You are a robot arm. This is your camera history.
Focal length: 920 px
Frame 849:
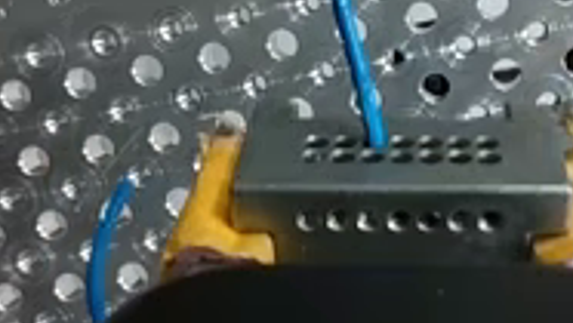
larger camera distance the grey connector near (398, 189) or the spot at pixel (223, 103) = The spot at pixel (223, 103).
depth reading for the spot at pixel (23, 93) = 27.9 cm.
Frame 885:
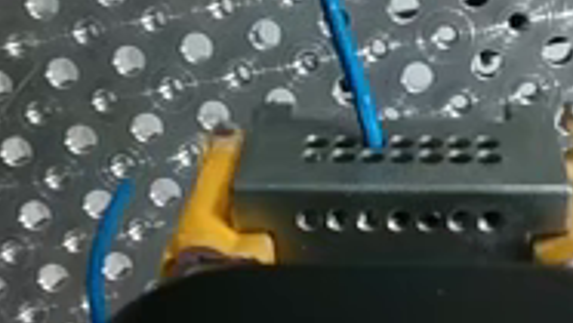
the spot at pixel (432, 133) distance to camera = 13.7 cm.
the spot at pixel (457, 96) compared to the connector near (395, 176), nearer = The connector near (395, 176).
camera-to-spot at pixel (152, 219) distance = 28.4 cm.
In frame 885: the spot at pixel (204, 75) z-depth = 26.8 cm.
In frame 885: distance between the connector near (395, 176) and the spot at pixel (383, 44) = 13.4 cm.
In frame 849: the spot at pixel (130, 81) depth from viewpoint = 27.1 cm.
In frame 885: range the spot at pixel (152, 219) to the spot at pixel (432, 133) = 16.1 cm.
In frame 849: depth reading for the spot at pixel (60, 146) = 28.0 cm.
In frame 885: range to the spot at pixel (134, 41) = 26.9 cm.
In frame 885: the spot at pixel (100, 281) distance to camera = 28.7 cm.
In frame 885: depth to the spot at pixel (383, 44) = 25.8 cm.
